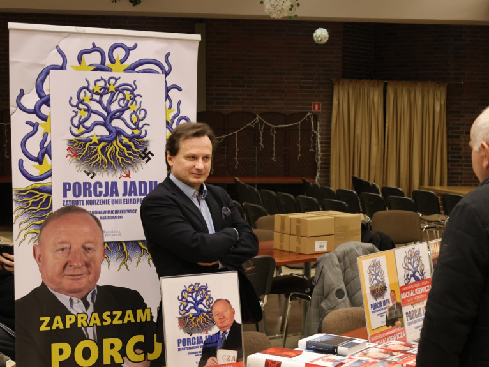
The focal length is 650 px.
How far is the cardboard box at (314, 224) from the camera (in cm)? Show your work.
Endpoints: (290, 226), (334, 222)
Real size ≈ 34.0 cm
Size in the image = √((334 - 290)² + (226 - 222)²) = 44 px
Distance from the camera = focal length × real size / size in the image = 650 × 34.0 / 44 = 502.3 cm
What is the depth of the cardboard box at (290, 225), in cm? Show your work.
Endpoints: (274, 216), (305, 216)
Real size ≈ 25.4 cm
Size in the image = 305 - 274 = 31 px
Distance from the camera = focal length × real size / size in the image = 650 × 25.4 / 31 = 532.6 cm
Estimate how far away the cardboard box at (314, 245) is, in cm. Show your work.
Endpoints: (289, 244), (334, 244)
Real size ≈ 35.2 cm
Size in the image = 334 - 289 = 45 px
Distance from the camera = focal length × real size / size in the image = 650 × 35.2 / 45 = 508.4 cm
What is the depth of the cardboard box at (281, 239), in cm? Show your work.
Endpoints: (281, 232), (281, 250)
Real size ≈ 14.7 cm
Size in the image = 250 - 232 = 18 px
Distance from the camera = focal length × real size / size in the image = 650 × 14.7 / 18 = 530.8 cm
